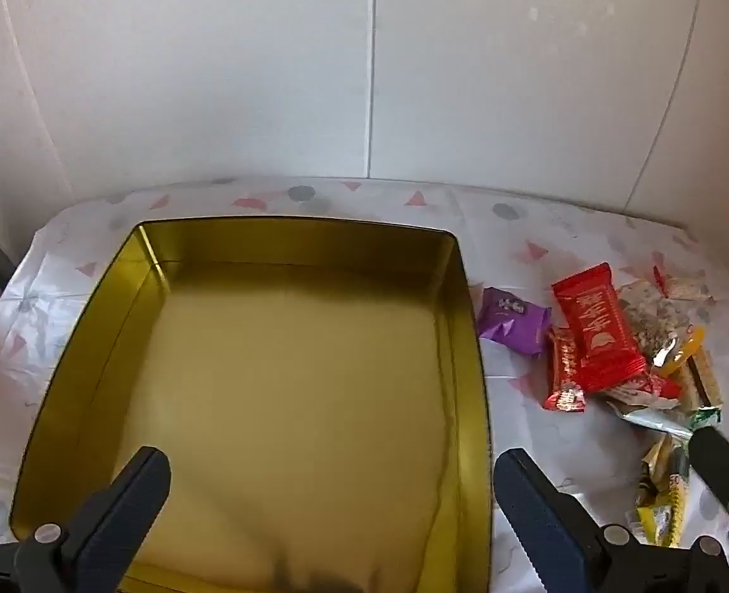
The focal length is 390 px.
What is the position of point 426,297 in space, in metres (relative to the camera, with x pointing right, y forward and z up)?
(0.049, 0.309, 0.000)

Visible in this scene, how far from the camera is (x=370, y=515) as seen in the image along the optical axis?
0.662 feet

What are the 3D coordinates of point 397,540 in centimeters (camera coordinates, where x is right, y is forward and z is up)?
(2.2, 19.3, -14.0)

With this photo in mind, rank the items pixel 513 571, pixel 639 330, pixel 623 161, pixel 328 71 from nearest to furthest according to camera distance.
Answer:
pixel 513 571 < pixel 639 330 < pixel 328 71 < pixel 623 161

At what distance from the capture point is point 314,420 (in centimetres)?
23.7

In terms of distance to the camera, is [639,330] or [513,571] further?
[639,330]

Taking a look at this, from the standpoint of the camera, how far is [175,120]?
1.191 feet

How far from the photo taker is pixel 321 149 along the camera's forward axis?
0.416 metres

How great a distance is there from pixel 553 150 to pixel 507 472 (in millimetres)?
452

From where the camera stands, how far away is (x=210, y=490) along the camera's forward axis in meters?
0.200

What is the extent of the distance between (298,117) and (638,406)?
421mm

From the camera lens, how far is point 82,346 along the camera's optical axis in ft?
0.728

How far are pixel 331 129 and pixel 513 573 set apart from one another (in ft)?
1.413

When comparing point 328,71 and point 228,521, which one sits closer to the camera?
point 228,521

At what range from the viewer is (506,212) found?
0.404 meters

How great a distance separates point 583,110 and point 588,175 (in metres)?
0.097

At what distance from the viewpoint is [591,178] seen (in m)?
0.447

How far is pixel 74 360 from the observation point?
0.213m

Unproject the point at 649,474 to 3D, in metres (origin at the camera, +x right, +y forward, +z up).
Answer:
(0.228, 0.219, -0.129)

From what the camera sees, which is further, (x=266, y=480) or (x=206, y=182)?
(x=206, y=182)

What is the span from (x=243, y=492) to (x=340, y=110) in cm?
36.8

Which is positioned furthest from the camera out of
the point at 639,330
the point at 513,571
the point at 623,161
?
the point at 623,161

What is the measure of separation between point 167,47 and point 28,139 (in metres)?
0.227
